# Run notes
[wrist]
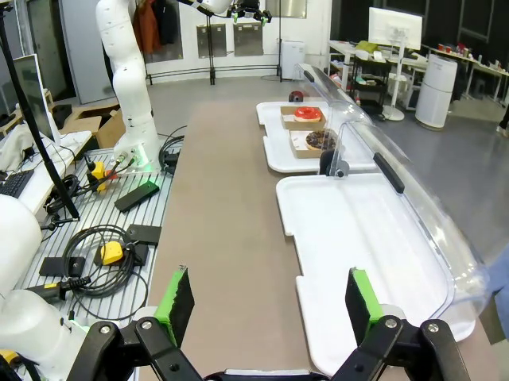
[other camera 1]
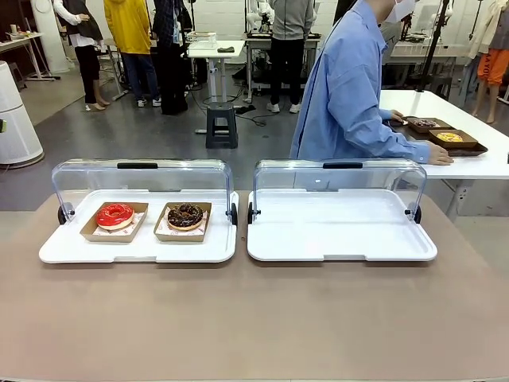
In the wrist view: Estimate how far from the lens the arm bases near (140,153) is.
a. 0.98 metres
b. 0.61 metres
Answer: a
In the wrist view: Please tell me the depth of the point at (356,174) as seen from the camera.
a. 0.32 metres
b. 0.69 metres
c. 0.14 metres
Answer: b
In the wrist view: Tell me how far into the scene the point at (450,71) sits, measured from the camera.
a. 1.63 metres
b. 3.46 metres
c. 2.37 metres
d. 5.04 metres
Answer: c
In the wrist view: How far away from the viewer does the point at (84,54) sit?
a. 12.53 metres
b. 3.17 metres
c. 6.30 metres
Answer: b
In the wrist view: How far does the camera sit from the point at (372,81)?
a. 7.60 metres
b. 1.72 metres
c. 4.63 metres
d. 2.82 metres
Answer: d
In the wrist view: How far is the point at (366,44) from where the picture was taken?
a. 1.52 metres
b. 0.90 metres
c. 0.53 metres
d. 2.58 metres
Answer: d
